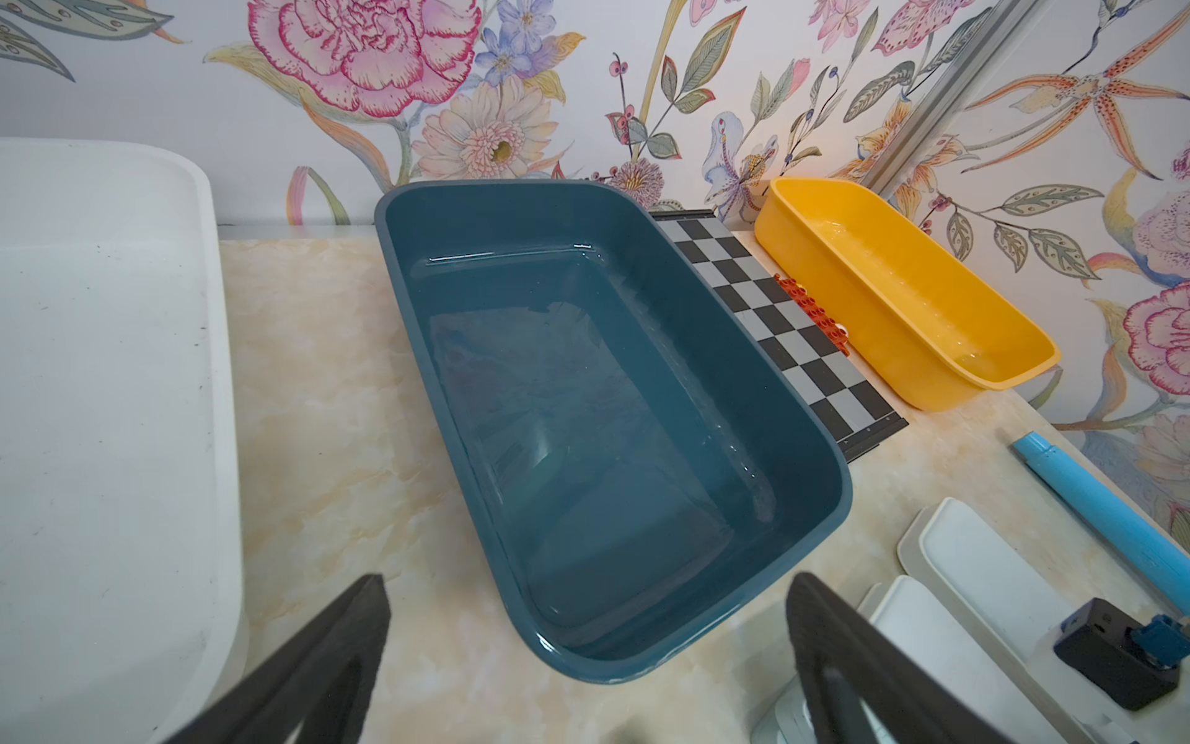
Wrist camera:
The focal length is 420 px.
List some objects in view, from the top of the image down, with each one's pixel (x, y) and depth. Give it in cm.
- yellow plastic tray: [939, 336]; 57.5 cm
- black and white checkerboard: [858, 418]; 37.2 cm
- dark teal plastic tray: [633, 469]; 31.2 cm
- white plastic container: [904, 611]; 31.2 cm
- white plastic container: [1012, 612]; 32.9 cm

